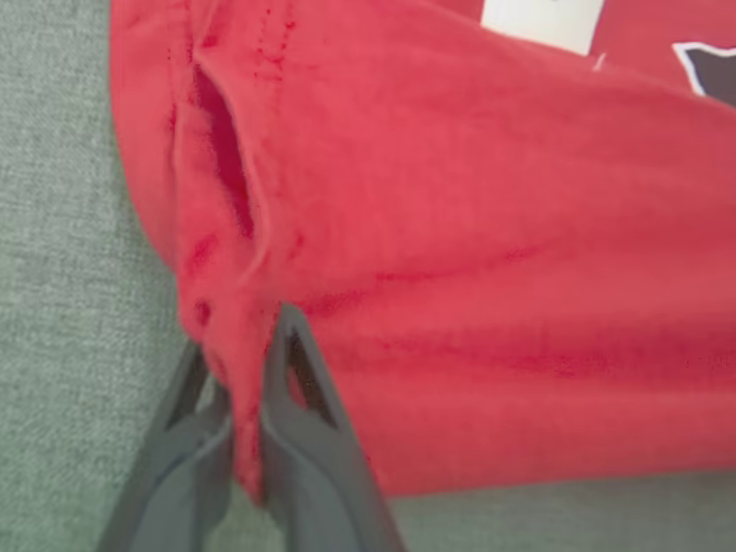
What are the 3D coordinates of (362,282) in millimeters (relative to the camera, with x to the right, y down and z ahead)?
(-1, 1, 128)

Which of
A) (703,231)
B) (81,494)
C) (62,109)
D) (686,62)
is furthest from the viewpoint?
(686,62)

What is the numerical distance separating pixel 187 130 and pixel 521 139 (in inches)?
2.83

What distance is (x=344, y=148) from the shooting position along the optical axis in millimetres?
141

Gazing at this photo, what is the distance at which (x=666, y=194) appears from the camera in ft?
0.51

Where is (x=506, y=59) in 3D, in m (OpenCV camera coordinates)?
(0.030, -0.048, 0.162)

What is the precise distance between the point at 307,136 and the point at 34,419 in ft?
0.25

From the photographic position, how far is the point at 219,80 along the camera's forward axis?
138 mm

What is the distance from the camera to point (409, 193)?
0.14 m

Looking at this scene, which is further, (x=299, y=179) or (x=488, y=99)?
(x=488, y=99)

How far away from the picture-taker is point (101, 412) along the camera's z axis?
107 millimetres

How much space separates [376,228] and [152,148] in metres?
0.05

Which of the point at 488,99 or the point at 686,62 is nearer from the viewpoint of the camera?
the point at 488,99

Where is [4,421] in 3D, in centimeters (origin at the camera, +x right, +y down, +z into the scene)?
(-5.9, 2.4, 10.2)

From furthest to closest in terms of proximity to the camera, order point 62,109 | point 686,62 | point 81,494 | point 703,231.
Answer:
point 686,62, point 703,231, point 62,109, point 81,494

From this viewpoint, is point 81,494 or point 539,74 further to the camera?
point 539,74

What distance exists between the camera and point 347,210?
13.4 cm

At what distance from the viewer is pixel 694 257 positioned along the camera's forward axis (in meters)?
0.15

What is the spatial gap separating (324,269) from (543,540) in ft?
0.20

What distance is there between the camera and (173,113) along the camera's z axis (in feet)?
0.43

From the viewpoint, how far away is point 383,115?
14.9cm

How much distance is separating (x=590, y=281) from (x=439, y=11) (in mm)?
72
